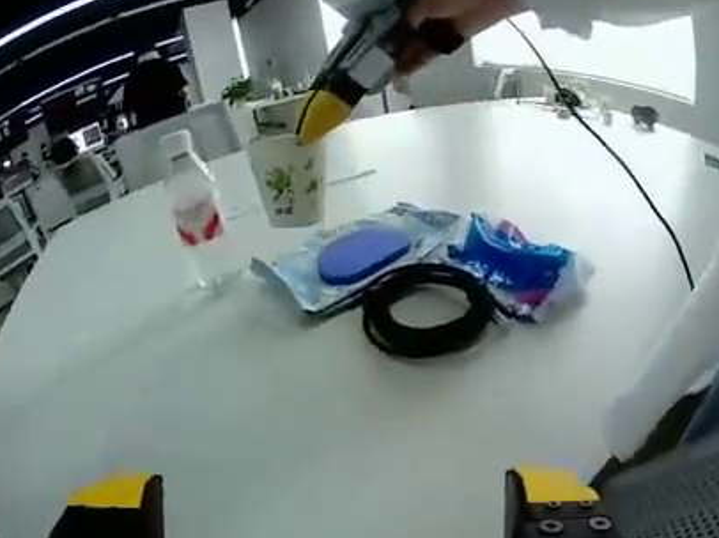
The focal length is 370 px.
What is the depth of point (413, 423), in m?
0.227
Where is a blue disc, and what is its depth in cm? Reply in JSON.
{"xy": [367, 250], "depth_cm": 38.6}
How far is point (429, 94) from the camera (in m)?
1.551
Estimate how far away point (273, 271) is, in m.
0.360
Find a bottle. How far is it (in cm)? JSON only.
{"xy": [190, 184], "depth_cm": 32.5}
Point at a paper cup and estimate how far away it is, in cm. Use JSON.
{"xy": [289, 170], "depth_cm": 29.0}
